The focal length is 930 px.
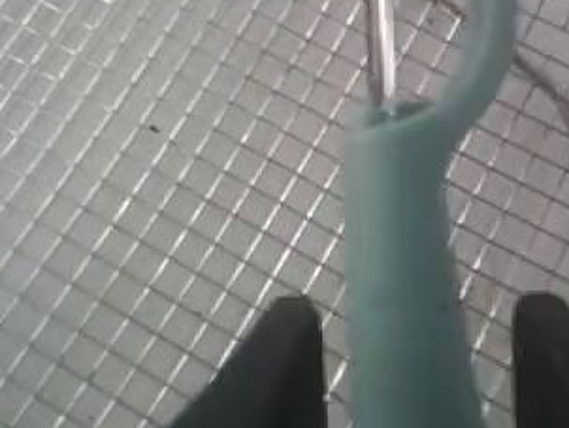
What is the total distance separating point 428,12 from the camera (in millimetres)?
174

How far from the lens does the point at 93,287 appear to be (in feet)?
0.572

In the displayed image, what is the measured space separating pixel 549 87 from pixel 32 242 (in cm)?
9.9

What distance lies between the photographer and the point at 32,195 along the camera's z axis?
180 mm

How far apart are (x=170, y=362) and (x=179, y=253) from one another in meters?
0.019

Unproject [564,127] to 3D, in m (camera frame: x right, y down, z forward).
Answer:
(0.052, -0.016, 0.169)

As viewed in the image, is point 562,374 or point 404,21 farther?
point 404,21

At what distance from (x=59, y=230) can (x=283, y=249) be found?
0.041 metres

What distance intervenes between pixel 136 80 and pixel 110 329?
0.047m

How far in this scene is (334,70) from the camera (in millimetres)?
178

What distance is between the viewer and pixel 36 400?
0.559 ft

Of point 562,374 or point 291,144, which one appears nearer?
point 562,374

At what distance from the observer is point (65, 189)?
0.588ft

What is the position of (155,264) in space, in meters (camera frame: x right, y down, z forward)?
(-0.023, 0.009, 0.174)

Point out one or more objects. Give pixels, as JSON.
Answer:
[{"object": "wire mesh", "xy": [48, 87]}, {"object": "peeler", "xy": [409, 217]}]

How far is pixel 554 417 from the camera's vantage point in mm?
93

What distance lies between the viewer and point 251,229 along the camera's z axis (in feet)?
0.569
